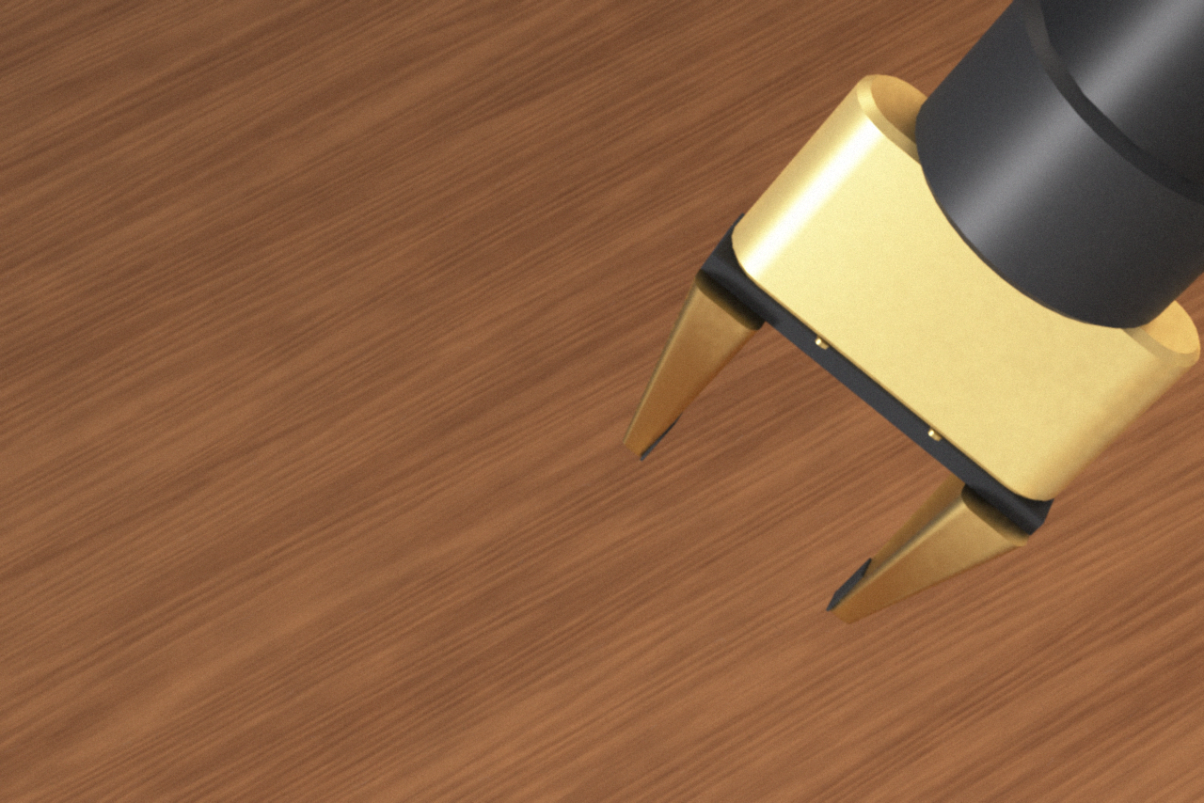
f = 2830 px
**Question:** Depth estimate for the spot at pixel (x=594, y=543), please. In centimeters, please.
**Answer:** 194 cm from the camera.

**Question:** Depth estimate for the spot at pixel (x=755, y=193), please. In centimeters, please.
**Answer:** 216 cm from the camera.

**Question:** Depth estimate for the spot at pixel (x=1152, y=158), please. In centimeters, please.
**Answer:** 58 cm from the camera.

